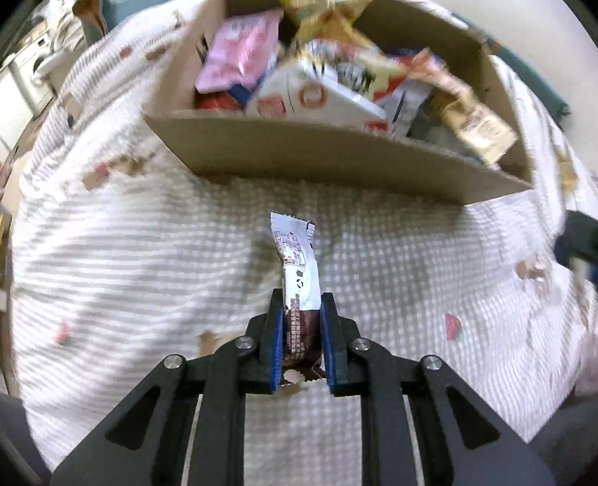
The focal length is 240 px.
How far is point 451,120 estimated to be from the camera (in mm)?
145

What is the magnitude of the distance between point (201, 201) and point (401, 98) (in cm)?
17.9

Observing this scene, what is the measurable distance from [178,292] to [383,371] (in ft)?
0.423

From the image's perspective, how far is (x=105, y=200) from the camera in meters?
0.149

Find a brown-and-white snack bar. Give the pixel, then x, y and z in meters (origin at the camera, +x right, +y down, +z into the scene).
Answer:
[298, 277], at (0.000, 0.017, 0.115)

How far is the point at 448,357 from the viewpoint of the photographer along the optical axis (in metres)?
0.142

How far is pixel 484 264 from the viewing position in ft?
0.587

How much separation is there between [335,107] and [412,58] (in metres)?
0.127

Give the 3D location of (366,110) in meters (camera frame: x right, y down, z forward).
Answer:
(0.043, -0.084, 0.128)

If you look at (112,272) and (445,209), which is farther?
(445,209)

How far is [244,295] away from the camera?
0.144 meters

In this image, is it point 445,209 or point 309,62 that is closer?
point 309,62

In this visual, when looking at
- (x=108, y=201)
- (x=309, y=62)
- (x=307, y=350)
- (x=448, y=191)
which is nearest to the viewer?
(x=307, y=350)

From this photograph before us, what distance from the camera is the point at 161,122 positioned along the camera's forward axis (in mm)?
98

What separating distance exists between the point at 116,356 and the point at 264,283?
0.402ft

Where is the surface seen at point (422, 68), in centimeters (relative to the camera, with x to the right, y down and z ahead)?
(11.0, -15.5, 14.4)

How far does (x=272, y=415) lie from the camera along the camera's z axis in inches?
4.59

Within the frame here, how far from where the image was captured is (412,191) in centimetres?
18.6
